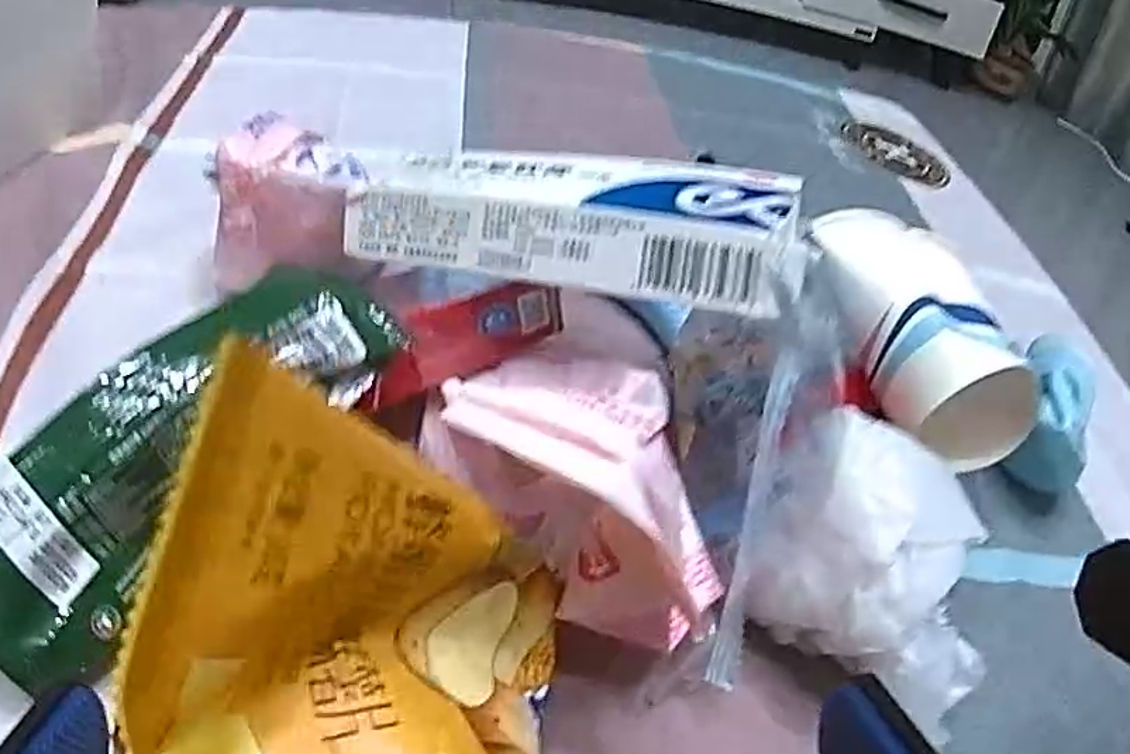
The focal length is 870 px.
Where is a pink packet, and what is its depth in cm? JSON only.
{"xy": [561, 434], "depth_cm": 20.6}
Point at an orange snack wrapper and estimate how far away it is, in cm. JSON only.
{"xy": [334, 657], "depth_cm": 17.0}
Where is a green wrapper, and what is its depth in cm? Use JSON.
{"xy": [37, 561], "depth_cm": 20.0}
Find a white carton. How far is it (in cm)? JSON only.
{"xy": [600, 224], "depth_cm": 24.0}
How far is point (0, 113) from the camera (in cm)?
35.7
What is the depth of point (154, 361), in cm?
22.3
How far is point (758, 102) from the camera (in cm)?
55.7
